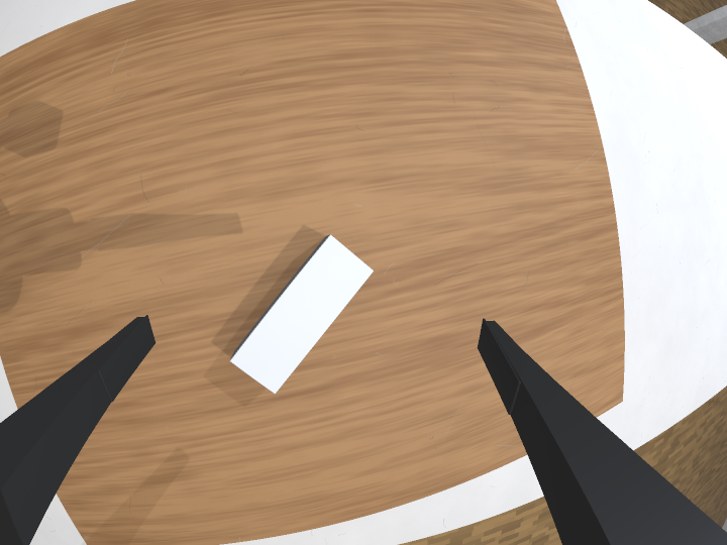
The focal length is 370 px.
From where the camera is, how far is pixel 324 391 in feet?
0.70

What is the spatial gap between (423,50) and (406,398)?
22.7 centimetres

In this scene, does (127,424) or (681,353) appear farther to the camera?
(681,353)

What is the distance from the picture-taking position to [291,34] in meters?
0.20

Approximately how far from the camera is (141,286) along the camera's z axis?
187 millimetres

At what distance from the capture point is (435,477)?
9.22 inches

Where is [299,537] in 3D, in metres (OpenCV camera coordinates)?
(-0.046, 0.188, 0.216)

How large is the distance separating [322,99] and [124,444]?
0.25 metres

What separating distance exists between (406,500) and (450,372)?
101mm

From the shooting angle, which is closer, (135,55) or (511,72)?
(135,55)

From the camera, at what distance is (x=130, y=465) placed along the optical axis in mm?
187

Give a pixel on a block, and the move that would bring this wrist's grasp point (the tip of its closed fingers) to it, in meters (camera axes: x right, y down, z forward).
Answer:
(301, 314), offset (-0.016, 0.004, 0.088)

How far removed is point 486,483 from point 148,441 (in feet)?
0.80

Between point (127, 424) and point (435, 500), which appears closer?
point (127, 424)

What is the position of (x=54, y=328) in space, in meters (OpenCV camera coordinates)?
(-0.192, 0.035, 0.173)

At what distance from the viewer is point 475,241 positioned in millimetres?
230

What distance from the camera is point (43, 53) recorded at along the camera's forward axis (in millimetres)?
157

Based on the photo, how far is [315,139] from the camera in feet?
0.67
